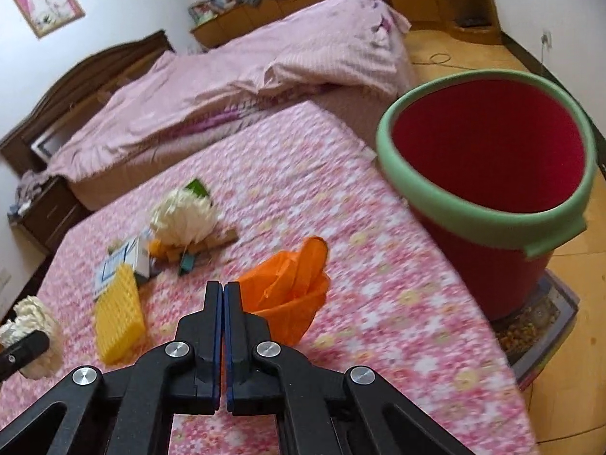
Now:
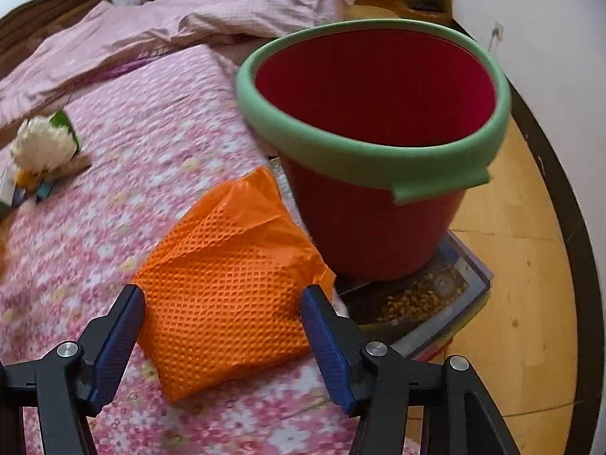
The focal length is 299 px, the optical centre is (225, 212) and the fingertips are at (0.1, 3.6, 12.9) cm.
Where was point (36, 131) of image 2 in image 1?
[183, 205]
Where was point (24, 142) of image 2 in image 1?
[171, 217]
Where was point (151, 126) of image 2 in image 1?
[299, 197]
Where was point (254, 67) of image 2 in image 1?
[389, 134]
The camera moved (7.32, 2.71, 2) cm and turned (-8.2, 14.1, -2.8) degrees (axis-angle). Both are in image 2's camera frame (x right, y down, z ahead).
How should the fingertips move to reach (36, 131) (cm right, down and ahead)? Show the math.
Match in image 1: (183, 205)
Lens distortion: too large to triangulate
Depth ≈ 22.7 cm
Right of the camera ≈ -17.3 cm
Down from the camera ≈ -7.4 cm
From the fingertips = (right, down, depth) − fingertips = (-17.3, -7.4, 22.7) − (0.1, 3.6, 12.9) = (-17.4, -11.0, 9.8) cm
Between the fingers? no
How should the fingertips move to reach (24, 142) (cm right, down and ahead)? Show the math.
Match in image 1: (171, 217)
Lens distortion: too large to triangulate
Depth ≈ 22.4 cm
Right of the camera ≈ -18.5 cm
Down from the camera ≈ -6.4 cm
From the fingertips = (right, down, depth) − fingertips = (-18.5, -6.4, 22.4) − (0.1, 3.6, 12.9) = (-18.6, -10.0, 9.5) cm
Between the fingers? no
